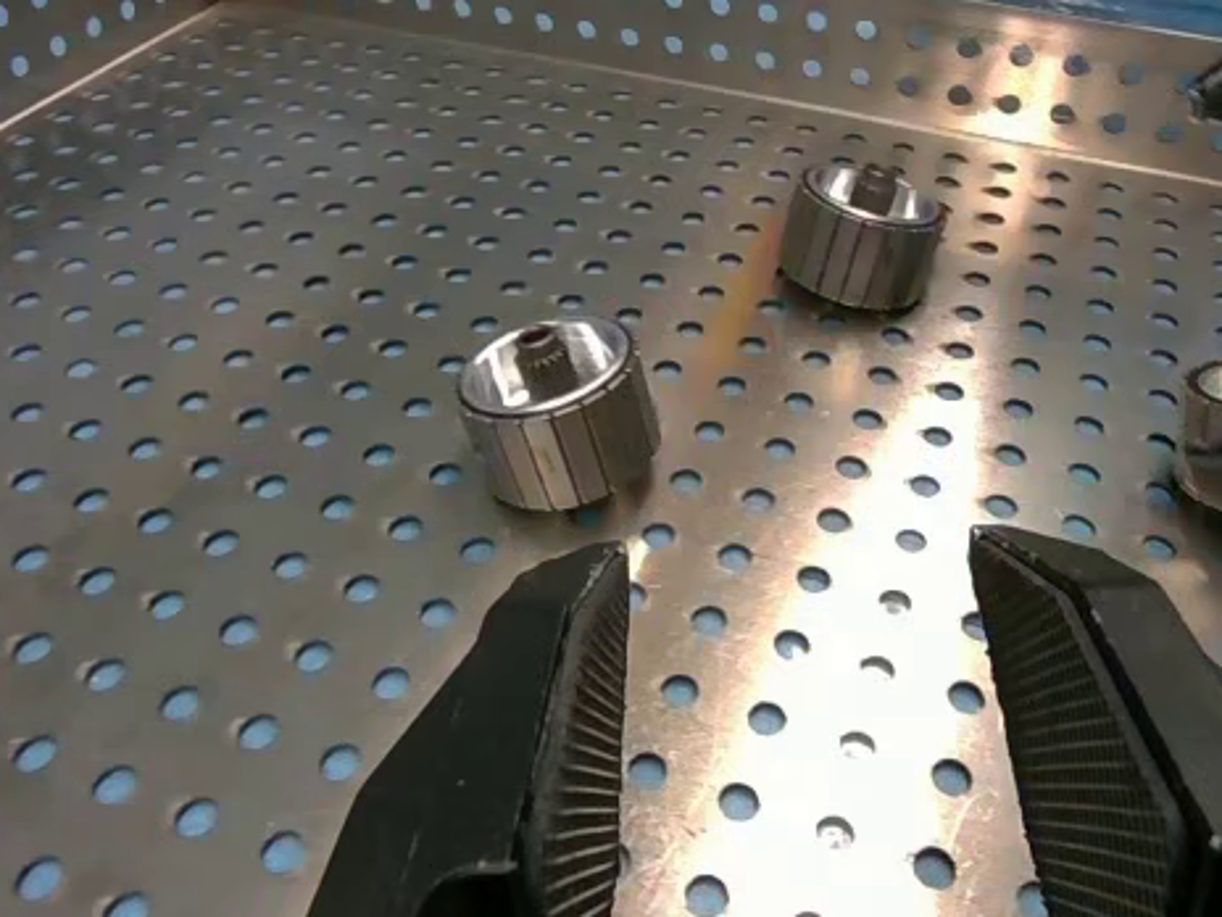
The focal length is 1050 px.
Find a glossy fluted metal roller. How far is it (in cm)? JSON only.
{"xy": [559, 415], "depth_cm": 19.5}
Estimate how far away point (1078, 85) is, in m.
0.305
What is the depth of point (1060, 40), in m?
0.302
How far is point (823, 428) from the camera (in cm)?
22.7
